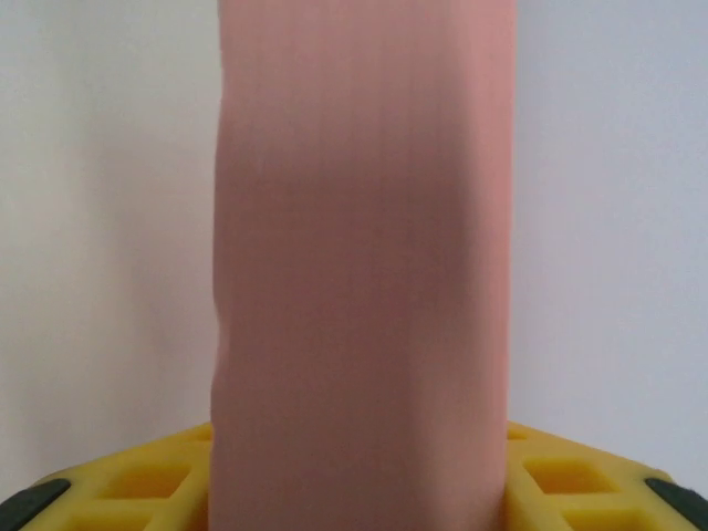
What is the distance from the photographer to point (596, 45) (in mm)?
357

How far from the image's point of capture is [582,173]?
39.0 centimetres

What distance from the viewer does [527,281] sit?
0.447m

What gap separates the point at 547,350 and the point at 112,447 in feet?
1.387

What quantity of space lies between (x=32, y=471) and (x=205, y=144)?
0.115 meters

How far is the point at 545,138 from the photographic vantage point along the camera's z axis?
0.400 m

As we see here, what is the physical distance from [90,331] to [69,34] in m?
0.086

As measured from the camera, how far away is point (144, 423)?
0.486ft

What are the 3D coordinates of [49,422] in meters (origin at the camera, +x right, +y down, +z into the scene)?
(-0.089, 0.046, 0.125)

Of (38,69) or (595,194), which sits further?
(595,194)

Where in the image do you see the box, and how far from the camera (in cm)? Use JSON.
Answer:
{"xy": [365, 254], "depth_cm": 5.7}

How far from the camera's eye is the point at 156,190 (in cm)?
14.5

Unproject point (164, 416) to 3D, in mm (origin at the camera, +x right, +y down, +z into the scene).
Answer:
(-69, 54, 154)

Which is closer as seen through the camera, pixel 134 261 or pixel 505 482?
pixel 505 482

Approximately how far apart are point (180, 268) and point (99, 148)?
4.7 cm

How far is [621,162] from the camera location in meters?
0.370

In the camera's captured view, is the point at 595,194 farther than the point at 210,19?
Yes

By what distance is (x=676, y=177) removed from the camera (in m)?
0.350
